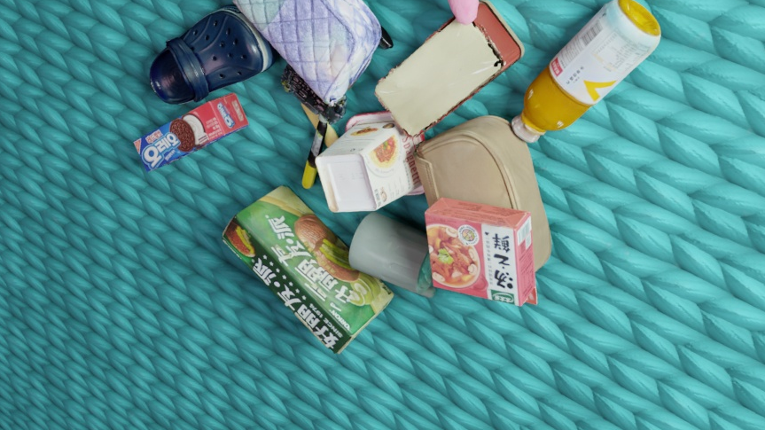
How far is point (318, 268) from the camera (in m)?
1.138
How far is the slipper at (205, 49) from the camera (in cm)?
115.0
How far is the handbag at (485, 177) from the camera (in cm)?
98.2
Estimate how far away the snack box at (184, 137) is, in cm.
124.4
